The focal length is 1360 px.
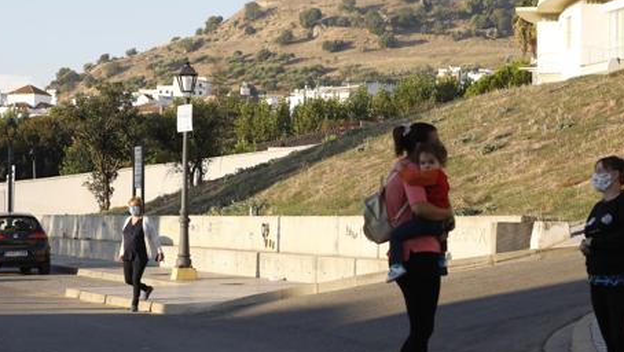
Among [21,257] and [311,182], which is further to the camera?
[311,182]

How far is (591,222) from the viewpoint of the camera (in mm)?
9348

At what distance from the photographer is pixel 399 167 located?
9454 mm

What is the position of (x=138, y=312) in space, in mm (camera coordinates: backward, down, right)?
(-20936, 2100, -2670)

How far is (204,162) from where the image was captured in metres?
67.0

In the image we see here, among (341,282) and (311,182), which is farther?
(311,182)

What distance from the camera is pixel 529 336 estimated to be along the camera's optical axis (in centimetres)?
1377

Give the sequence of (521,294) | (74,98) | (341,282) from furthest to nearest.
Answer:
(74,98) > (341,282) > (521,294)

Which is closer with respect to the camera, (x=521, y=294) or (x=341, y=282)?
(x=521, y=294)

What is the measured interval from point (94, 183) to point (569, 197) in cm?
3811

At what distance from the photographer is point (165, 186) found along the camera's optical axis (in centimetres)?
6949

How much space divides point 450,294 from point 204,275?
12195 millimetres

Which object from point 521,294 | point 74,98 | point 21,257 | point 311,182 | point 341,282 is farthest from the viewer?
point 74,98

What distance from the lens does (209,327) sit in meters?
17.7

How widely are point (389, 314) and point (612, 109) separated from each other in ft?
80.8

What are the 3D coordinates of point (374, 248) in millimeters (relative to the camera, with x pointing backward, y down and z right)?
(-25567, 1357, 1176)

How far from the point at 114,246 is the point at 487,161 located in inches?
448

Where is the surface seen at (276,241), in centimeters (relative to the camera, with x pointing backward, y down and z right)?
(-2958, 142, -76)

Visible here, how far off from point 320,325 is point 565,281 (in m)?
3.26

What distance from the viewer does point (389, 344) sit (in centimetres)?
1472

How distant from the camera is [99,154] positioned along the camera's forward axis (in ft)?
193

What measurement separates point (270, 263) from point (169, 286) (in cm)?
309

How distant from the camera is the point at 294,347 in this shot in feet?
48.8
